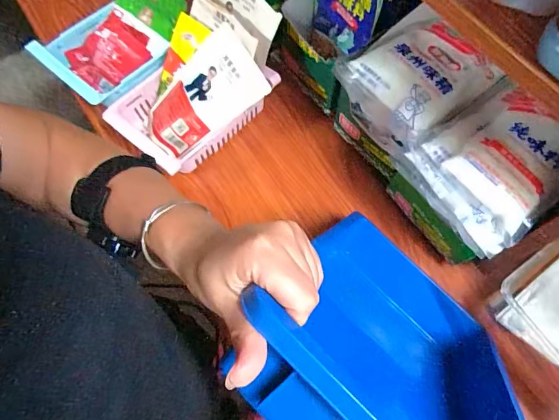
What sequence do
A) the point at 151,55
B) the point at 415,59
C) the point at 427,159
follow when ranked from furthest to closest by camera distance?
the point at 151,55 > the point at 415,59 > the point at 427,159

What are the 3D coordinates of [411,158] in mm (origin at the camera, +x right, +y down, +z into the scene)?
(165, -64, 457)

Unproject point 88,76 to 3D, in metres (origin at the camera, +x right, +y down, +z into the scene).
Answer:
(-0.317, -0.223, 0.664)

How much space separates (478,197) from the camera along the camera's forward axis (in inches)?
16.51

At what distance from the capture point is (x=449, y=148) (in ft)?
1.427

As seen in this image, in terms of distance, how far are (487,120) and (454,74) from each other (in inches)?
3.31

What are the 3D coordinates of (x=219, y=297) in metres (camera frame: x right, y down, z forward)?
(-0.033, 0.049, 0.213)

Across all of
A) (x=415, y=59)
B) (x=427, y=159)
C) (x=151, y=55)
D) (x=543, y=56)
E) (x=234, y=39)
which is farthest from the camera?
(x=151, y=55)

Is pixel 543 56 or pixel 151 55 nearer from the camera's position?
pixel 543 56

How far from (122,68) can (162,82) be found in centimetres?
7.7

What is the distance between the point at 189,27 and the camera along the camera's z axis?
57.7 centimetres

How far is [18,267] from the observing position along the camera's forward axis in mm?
969

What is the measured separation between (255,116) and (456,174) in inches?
13.77

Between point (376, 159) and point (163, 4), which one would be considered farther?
point (163, 4)

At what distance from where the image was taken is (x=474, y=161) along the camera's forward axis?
416mm

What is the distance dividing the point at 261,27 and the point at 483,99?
1.049ft

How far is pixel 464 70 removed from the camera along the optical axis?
0.485 metres

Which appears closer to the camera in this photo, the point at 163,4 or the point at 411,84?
the point at 411,84

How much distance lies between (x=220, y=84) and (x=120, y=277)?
0.635 meters

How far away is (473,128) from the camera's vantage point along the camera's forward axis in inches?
17.32

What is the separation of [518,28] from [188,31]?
17.27 inches

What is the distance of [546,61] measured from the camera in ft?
1.017

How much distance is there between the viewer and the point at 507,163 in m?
0.409
